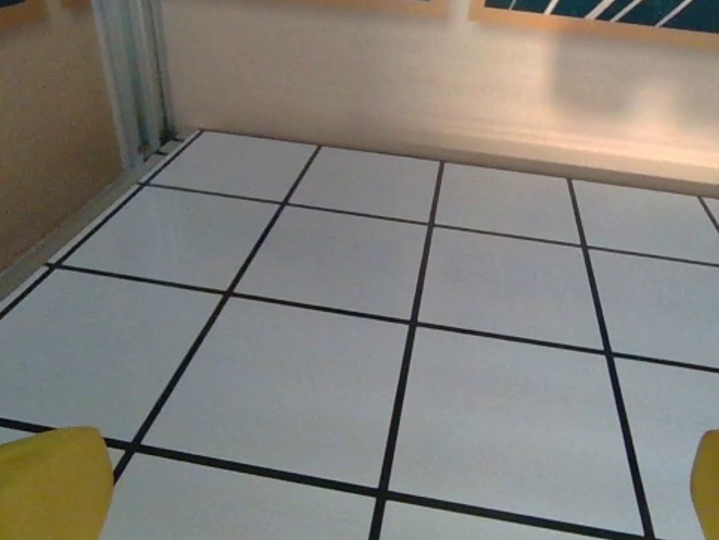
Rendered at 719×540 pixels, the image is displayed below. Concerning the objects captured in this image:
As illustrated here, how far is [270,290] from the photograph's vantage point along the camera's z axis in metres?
0.326

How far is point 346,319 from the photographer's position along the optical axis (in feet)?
1.009

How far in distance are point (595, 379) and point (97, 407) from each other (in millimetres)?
225

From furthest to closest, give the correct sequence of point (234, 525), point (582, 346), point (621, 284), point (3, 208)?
point (3, 208) → point (621, 284) → point (582, 346) → point (234, 525)

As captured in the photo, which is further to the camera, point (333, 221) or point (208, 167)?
point (208, 167)

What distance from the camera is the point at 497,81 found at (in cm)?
45.6

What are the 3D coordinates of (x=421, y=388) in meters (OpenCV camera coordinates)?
(0.029, 0.054, 0.271)

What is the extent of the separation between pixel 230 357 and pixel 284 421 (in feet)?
0.155

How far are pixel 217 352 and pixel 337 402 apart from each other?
65mm

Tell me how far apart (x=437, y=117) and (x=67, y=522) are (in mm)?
438

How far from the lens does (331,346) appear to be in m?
0.291

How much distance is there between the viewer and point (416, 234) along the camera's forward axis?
14.84 inches

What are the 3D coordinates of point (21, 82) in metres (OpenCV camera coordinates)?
(-0.217, -0.121, 0.384)

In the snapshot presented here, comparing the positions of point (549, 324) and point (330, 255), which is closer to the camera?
point (549, 324)

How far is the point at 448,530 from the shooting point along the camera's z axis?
21.6cm

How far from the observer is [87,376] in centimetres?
27.0

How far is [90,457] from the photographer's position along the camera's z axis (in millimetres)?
92

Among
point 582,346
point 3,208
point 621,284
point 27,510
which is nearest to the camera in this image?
point 27,510

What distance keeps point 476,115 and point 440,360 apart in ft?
0.851

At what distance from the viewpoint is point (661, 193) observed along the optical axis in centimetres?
44.1

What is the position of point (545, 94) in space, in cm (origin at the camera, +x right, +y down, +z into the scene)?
(14.7, -13.9, 45.3)

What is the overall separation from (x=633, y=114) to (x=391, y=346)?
0.298 metres

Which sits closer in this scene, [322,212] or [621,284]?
[621,284]
